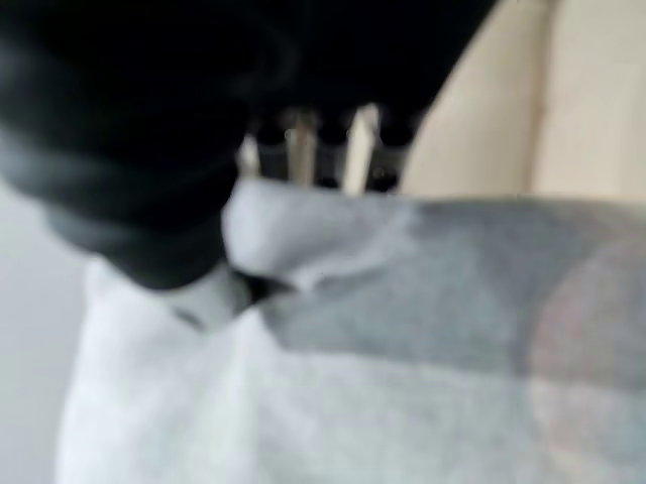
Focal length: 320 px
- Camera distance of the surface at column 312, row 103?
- 7.4 cm.
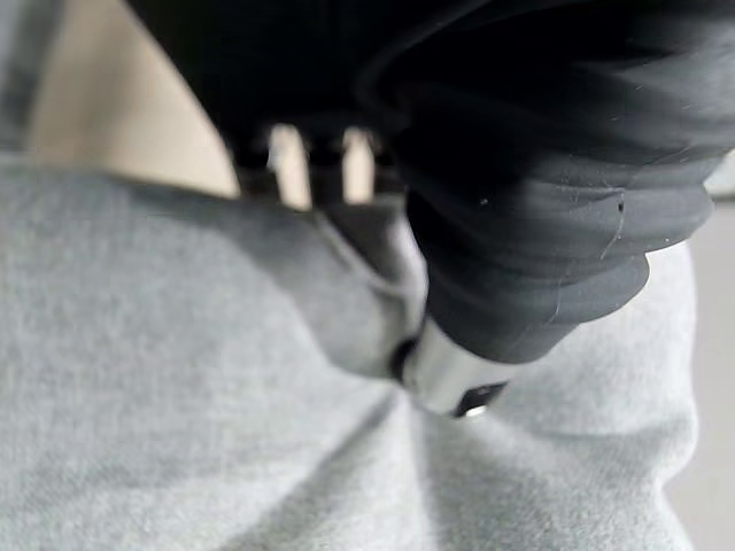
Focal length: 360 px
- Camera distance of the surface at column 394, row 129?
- 7.9 cm.
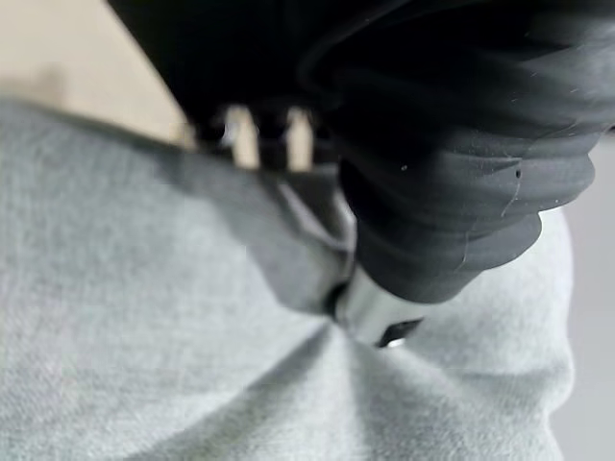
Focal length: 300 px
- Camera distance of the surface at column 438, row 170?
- 5.7 cm.
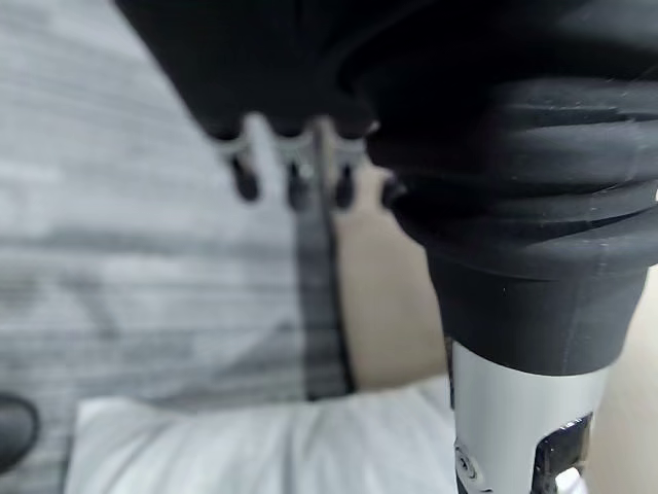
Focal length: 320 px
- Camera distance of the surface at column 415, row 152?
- 6.1 cm.
